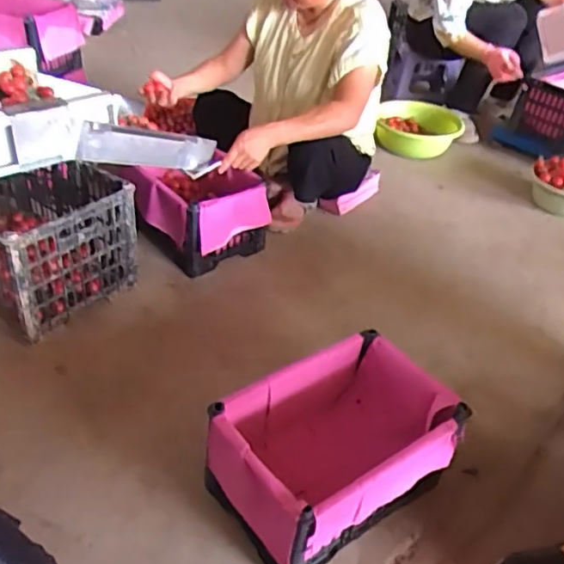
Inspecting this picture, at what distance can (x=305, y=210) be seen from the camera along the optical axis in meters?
1.98

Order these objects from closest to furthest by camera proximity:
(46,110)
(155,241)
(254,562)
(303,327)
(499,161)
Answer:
(254,562), (46,110), (303,327), (155,241), (499,161)

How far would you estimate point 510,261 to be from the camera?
6.203 ft

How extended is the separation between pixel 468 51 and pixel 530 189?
64.0 cm

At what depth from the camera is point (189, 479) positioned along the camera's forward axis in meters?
1.10

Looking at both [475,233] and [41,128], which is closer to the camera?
[41,128]

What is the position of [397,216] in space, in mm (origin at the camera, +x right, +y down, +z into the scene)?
(394, -223, 2065)

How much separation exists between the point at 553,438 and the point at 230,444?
812 millimetres

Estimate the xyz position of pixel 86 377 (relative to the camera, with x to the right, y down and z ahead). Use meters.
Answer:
(-0.464, 0.228, 1.380)

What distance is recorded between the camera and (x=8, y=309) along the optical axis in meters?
1.49

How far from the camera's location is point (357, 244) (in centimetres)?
192.1

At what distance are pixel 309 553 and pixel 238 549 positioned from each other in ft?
0.49

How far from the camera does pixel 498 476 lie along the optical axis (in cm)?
125.4

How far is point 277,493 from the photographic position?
0.88 meters

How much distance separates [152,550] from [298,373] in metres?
0.40

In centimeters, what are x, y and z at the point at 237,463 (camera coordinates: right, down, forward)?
(-7.2, 29.4, 94.5)

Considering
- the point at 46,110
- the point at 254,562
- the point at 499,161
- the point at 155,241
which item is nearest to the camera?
the point at 254,562

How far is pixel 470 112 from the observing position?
8.859 ft

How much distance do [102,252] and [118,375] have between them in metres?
0.34

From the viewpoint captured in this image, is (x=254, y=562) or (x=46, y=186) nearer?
(x=254, y=562)

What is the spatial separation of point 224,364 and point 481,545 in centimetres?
66.3

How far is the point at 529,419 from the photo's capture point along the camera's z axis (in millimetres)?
1396

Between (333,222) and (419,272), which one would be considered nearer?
(419,272)
